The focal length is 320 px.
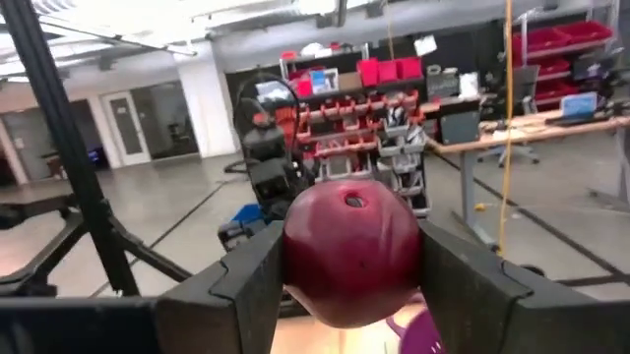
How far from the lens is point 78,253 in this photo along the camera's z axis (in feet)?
11.678

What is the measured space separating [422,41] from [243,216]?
366.5 centimetres

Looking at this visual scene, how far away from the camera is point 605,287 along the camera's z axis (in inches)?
67.15

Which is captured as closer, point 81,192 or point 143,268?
point 81,192

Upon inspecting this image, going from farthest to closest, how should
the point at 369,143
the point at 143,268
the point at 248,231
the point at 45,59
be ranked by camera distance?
the point at 143,268 → the point at 369,143 → the point at 45,59 → the point at 248,231

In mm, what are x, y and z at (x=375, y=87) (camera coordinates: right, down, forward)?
(386, -592, 2073)

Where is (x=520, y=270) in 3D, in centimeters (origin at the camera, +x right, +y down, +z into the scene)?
(4.4, 2.0, 6.7)

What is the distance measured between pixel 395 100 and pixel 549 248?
1461 millimetres

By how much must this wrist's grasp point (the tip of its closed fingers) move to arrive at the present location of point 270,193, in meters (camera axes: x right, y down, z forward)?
(-0.073, 0.003, 0.316)

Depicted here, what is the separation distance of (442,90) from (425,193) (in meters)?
2.640

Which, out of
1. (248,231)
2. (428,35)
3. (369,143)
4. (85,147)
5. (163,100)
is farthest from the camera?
(163,100)

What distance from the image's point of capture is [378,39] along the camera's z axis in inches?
192.49

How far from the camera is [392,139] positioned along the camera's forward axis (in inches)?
85.72

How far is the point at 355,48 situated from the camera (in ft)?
13.991

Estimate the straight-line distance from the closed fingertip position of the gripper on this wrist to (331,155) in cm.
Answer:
220.0

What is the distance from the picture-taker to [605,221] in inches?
91.16

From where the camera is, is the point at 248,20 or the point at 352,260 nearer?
the point at 352,260

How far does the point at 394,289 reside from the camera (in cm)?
9.5

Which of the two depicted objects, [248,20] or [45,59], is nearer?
[45,59]

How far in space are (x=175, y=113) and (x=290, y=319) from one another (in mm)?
5671

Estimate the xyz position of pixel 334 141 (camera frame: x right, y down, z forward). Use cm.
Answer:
(12.7, -26.2, 229.7)

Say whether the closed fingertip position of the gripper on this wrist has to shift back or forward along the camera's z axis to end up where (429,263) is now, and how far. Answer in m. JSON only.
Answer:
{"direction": "back", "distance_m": 0.020}

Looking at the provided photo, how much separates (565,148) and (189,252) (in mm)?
4732

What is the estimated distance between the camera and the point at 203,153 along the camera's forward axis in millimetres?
5659

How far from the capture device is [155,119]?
18.283 feet

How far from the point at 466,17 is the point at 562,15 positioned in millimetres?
1338

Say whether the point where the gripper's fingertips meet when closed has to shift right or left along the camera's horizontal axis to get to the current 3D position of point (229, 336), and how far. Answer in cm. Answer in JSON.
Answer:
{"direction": "left", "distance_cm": 2.6}
